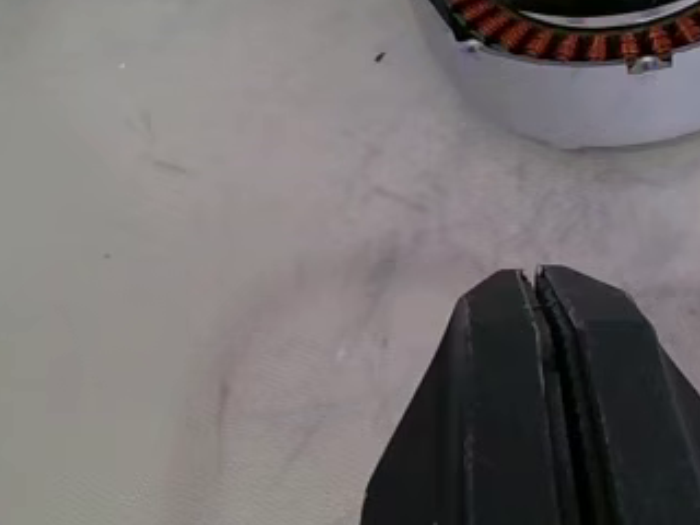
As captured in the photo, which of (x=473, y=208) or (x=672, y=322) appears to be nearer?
(x=672, y=322)

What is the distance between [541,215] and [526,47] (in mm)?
33

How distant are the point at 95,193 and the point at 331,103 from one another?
0.061 meters

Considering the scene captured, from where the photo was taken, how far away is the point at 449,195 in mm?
175

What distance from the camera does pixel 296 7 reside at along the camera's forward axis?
215 millimetres

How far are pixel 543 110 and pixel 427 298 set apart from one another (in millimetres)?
43

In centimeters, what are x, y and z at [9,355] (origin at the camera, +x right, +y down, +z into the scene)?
(-7.3, 2.0, 19.7)

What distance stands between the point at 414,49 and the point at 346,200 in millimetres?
41

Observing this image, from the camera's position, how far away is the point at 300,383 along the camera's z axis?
0.168m

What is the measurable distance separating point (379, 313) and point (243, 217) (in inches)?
1.64

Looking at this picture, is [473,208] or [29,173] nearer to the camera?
[473,208]

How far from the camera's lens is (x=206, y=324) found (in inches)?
7.16

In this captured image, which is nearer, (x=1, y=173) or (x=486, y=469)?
(x=486, y=469)

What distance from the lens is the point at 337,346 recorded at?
6.63 inches

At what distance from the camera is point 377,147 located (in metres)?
0.187

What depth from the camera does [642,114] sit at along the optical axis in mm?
155

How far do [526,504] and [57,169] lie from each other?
0.183 m

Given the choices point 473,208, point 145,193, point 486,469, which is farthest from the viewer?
point 145,193

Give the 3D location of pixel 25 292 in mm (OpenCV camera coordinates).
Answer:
(-73, 6, 204)

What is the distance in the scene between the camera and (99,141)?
219 mm

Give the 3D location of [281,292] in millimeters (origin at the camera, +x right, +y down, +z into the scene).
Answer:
(-14, 6, 179)

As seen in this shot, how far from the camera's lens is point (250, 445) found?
6.52 inches

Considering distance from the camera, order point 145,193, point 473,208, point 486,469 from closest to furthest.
point 486,469 → point 473,208 → point 145,193
